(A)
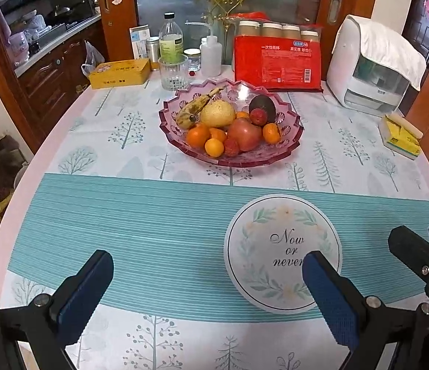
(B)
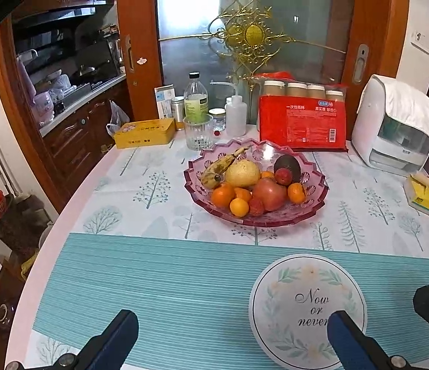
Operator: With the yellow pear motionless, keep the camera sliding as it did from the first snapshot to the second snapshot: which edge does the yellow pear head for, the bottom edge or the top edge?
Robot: the bottom edge
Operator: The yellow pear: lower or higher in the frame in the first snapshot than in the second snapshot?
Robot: higher
